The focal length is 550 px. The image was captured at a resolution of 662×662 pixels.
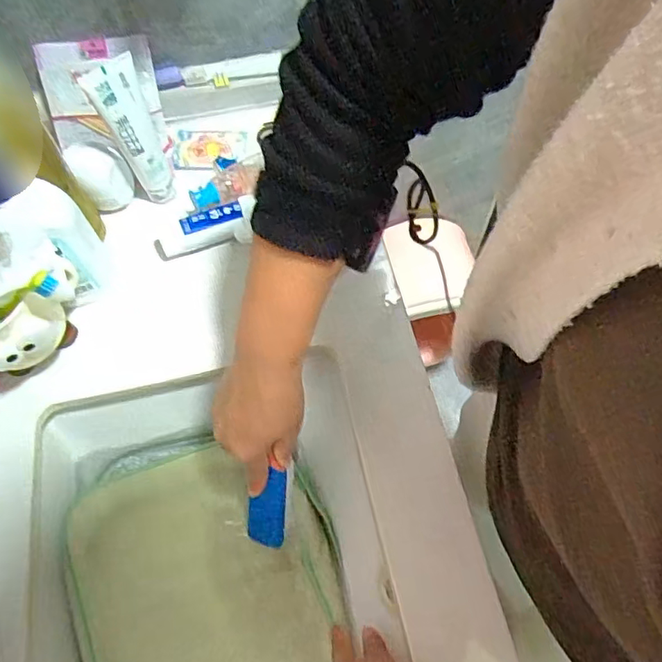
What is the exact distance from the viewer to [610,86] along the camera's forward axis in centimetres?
16.0

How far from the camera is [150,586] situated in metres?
0.508

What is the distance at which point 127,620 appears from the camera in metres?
0.494

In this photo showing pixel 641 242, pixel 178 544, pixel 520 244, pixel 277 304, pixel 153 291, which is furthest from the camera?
pixel 153 291

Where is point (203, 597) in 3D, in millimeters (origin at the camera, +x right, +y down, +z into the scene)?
(-120, 251, 515)

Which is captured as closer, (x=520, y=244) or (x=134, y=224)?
(x=520, y=244)

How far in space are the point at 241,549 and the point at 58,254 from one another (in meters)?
0.326

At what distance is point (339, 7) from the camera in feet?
0.938

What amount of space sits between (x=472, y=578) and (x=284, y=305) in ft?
0.912

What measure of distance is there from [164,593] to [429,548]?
9.84 inches

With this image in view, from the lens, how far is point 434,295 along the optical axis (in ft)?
3.083

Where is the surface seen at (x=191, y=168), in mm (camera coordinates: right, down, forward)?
(-169, -198, 664)

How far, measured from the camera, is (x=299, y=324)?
1.300 ft

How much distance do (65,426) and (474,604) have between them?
1.426ft

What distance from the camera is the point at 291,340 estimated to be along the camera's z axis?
1.321 ft

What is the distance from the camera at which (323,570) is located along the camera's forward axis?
52.2cm

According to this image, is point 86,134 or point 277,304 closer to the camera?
point 277,304

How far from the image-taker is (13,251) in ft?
1.558

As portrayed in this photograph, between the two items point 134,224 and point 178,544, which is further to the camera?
point 134,224

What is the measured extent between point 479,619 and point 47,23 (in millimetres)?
732

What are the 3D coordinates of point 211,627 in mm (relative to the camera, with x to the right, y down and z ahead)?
(-110, 275, 506)

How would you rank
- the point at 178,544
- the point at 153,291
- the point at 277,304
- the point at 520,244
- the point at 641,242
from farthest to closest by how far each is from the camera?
the point at 153,291 > the point at 178,544 > the point at 277,304 > the point at 520,244 > the point at 641,242

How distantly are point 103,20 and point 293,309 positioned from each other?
46.4 cm
